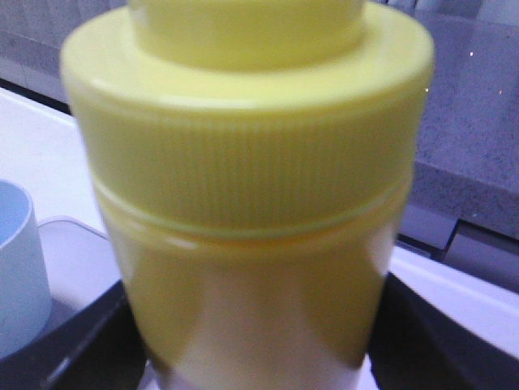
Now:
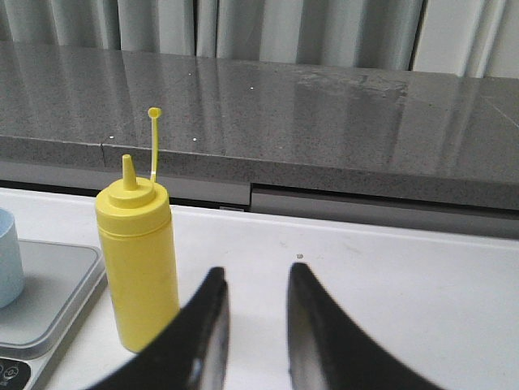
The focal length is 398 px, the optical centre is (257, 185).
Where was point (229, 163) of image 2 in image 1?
[434, 178]
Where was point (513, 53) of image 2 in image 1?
out of view
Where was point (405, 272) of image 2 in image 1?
out of view
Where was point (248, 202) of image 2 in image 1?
[443, 246]
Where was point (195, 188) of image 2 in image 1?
hidden
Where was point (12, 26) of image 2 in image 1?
out of view
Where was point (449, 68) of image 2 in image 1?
out of view
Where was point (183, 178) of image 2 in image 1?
hidden
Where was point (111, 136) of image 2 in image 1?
hidden
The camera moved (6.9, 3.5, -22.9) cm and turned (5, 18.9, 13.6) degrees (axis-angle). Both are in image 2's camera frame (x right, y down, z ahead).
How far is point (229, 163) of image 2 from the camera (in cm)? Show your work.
Same point in image 1: (434, 178)
Lens distortion: small
Corrected for the turn = (434, 178) rotated by (-5, -18.9, -13.6) degrees = (291, 189)
Shift in x = 291 - 229 = 62 px
Pixels from centre = 291 - 257 = 34 px
Depth = (focal length × move right - pixels from centre × move ahead) / shift = (398 × 6.9 - 34 × (-22.9)) / 62 = (2746.2 - (-778.6)) / 62 = 3524.8 / 62 = 56.9 cm
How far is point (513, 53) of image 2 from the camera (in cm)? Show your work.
Same point in image 1: out of view, so can't triangulate
Depth by eye ≈ 101.1 cm
